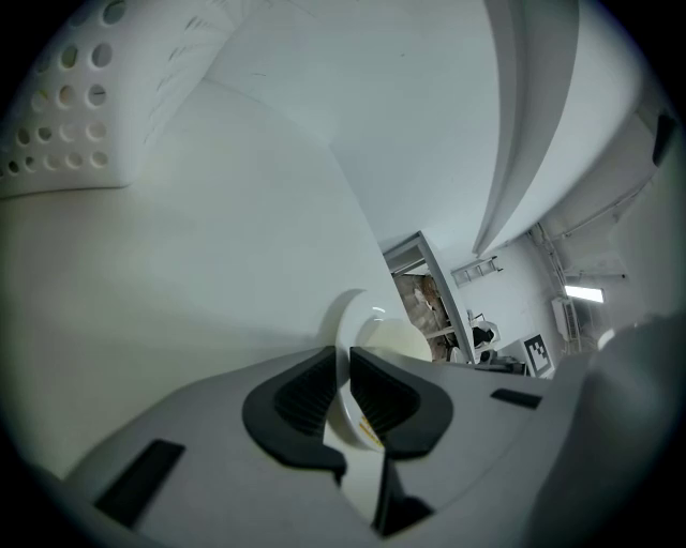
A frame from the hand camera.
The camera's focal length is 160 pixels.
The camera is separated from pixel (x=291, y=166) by 18.3 centimetres.
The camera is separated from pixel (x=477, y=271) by 358.3 centimetres.
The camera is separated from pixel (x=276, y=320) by 9.4 centimetres.
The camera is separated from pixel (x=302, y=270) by 12.8 centimetres.
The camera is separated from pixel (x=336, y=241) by 18.3 centimetres.
